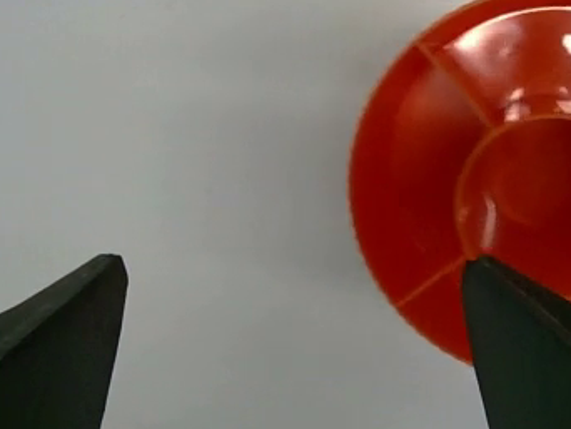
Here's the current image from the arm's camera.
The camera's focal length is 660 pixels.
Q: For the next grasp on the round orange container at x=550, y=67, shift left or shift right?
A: Right.
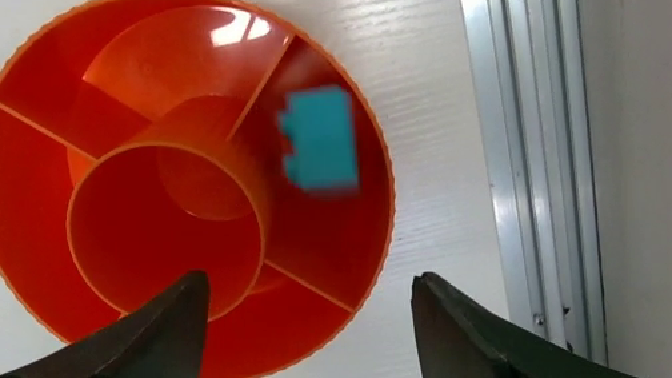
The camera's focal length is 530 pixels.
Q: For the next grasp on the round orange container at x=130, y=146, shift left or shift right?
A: Left.
